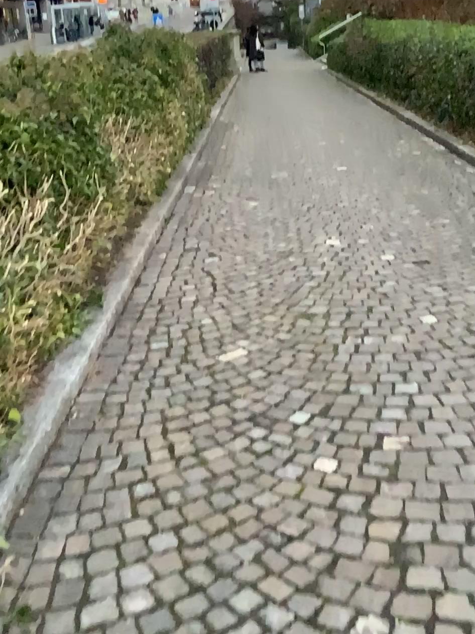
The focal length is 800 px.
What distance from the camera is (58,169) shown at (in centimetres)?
412

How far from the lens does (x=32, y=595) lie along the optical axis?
224 centimetres

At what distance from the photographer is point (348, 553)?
229 cm

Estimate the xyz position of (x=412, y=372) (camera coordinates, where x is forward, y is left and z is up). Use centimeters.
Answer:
(339, -75, -24)

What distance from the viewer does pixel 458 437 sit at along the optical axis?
2.86 meters

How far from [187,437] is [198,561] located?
29.5 inches

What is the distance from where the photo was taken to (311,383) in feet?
11.1

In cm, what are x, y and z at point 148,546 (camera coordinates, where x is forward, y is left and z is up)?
(241, 26, -67)

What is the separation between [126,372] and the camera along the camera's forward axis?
3.65 m

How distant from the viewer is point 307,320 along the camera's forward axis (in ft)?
13.3

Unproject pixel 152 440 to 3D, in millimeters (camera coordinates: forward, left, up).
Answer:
(3018, 314, -460)

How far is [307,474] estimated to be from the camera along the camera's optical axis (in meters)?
2.70

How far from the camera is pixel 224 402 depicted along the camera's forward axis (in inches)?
129
